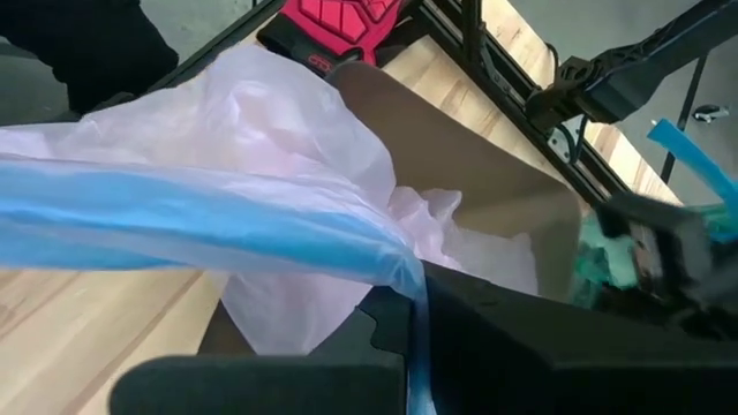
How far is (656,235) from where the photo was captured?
0.199m

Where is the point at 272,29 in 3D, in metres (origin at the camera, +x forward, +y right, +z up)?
(0.392, -0.104, 0.190)

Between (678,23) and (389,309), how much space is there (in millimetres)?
511

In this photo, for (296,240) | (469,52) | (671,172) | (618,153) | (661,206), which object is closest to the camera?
(296,240)

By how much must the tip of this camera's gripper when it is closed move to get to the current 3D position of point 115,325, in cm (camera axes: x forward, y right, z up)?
(21.3, -23.3, -8.3)

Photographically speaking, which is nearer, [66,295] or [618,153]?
[66,295]

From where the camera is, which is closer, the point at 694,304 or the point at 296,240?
the point at 296,240

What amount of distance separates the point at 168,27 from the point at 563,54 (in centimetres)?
181.5

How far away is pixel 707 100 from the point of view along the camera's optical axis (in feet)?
7.930

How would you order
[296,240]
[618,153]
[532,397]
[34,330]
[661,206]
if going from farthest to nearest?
[618,153], [34,330], [661,206], [296,240], [532,397]

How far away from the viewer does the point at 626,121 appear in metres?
2.058

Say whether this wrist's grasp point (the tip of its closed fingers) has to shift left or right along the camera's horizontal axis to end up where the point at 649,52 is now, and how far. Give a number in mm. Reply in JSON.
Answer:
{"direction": "right", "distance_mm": 301}

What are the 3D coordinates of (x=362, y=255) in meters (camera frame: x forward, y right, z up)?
(0.102, -0.002, -0.013)

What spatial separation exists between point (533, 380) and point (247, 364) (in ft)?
0.086

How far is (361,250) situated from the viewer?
0.102 metres

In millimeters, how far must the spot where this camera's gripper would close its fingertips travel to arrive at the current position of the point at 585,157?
610

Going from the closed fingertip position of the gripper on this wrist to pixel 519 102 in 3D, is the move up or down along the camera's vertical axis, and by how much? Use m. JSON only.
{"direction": "up", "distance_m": 0.183}

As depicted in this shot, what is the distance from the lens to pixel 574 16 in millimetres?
2019

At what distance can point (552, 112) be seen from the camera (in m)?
0.527

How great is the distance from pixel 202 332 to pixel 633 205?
358 mm

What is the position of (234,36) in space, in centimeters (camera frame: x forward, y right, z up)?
(41.6, -15.3, 19.4)

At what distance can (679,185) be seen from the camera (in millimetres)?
2175

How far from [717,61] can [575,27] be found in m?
1.412

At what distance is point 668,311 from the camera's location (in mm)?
212

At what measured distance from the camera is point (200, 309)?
1.157 ft

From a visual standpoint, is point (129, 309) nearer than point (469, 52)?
Yes
